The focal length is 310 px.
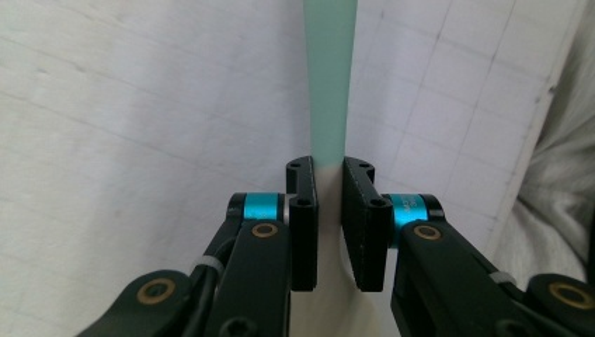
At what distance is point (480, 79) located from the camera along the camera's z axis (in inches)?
4.71

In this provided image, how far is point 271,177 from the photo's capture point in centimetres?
12.0

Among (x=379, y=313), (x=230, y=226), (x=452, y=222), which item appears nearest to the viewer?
(x=230, y=226)

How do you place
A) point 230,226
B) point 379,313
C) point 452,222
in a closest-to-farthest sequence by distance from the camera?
point 230,226 → point 379,313 → point 452,222

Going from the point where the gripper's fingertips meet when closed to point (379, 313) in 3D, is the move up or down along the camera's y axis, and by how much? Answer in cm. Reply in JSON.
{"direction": "down", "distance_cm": 4.1}

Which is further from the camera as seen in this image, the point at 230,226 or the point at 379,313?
the point at 379,313

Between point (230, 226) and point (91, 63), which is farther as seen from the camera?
point (91, 63)

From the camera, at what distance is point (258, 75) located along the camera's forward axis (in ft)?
0.390

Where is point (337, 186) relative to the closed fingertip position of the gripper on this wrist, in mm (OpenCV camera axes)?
(3, -2, -15)

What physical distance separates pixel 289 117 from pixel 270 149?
0.048 feet

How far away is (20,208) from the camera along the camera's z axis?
11.9cm

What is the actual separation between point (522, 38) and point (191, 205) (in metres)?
0.146

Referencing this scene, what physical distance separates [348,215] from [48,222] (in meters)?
0.118

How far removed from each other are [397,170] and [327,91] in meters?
0.051

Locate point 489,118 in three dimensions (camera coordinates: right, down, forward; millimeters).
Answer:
(76, -20, 120)

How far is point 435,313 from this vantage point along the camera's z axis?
5.2 centimetres

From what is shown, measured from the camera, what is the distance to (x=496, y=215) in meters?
0.121

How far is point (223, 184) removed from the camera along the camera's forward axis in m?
0.120

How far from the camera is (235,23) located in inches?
4.65

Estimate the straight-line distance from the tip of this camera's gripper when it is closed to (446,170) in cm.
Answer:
5.1

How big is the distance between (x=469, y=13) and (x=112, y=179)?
15.5cm

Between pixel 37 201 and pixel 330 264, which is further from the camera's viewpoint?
pixel 37 201

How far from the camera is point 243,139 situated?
0.391 feet

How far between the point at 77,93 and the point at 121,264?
0.228 ft

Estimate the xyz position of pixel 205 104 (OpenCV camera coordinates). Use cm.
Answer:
(-3.6, -2.5, 11.9)

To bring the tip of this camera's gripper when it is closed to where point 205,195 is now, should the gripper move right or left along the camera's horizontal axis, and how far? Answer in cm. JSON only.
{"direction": "left", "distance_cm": 4.6}

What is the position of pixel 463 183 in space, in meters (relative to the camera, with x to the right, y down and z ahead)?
(0.066, 0.006, 0.121)
